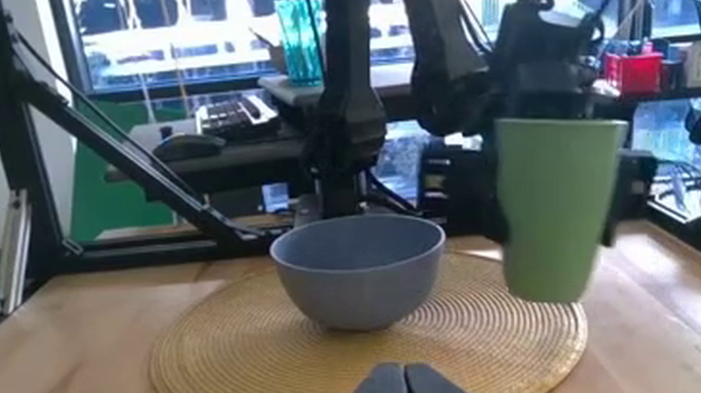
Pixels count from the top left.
Taking the grey-blue bowl at x=366, y=295 as the starting point, is the green cup up or down in the frame? up
Which way across the photo must the grey-blue bowl at x=366, y=295 be dragged so that it reaches the green cup? Answer right or left. right
